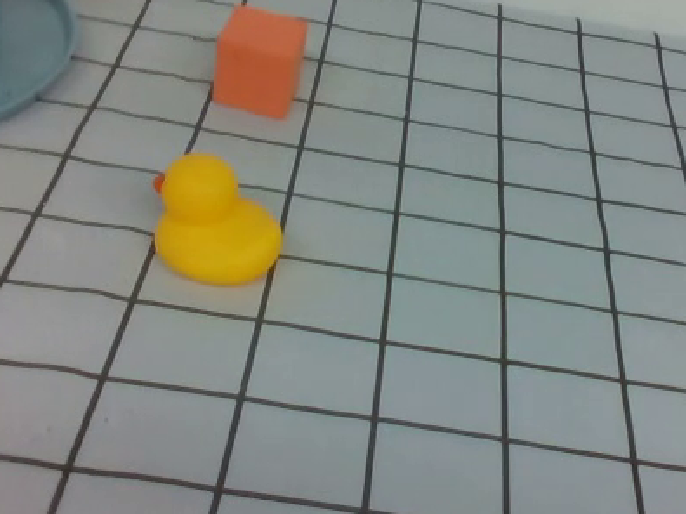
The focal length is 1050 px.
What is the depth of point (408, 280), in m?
0.421
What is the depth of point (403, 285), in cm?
41.8
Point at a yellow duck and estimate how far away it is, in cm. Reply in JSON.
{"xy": [216, 237], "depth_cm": 39.1}
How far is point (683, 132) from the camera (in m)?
0.545
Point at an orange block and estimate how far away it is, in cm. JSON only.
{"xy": [261, 44], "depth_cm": 46.7}
